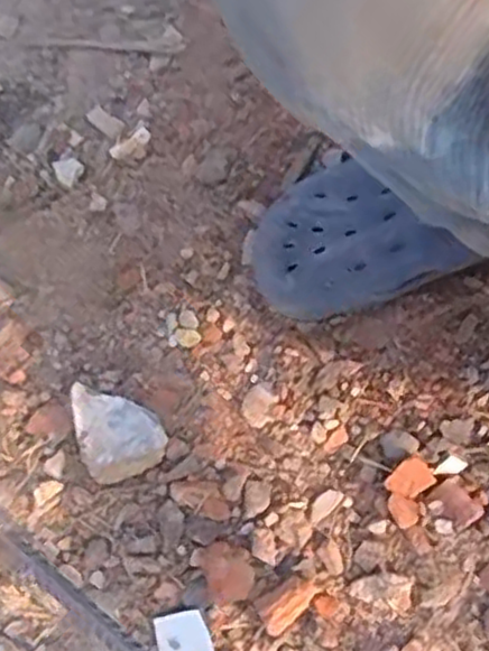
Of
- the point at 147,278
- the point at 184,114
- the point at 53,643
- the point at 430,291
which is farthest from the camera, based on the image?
the point at 184,114

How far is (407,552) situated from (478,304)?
0.619ft

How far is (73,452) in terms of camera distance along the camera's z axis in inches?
23.08

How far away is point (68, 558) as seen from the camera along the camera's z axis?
54.6 cm

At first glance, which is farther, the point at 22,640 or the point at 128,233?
the point at 128,233

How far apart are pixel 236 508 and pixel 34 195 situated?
1.079 ft

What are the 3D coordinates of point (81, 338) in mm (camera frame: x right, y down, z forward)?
(-129, 12, 639)

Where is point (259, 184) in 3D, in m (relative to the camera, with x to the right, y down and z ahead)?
(0.013, -0.112, 0.665)

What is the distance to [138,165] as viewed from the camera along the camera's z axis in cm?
69.8

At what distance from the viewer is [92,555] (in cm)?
54.1

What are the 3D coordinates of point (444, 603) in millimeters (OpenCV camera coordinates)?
(135, 187, 507)

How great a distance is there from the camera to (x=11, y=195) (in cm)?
70.3

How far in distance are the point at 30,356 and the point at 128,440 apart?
12.6 cm

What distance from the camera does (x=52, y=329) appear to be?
0.646 m

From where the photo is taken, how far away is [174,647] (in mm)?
505

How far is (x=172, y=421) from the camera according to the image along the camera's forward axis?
0.595 m

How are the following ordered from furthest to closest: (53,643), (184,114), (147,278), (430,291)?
(184,114)
(147,278)
(430,291)
(53,643)

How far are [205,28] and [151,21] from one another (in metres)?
0.057

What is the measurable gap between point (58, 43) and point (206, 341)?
0.335 meters

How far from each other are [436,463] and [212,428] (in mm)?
167

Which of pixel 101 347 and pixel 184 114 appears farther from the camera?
pixel 184 114

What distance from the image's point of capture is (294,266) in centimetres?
57.2

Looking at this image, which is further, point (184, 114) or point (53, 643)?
point (184, 114)
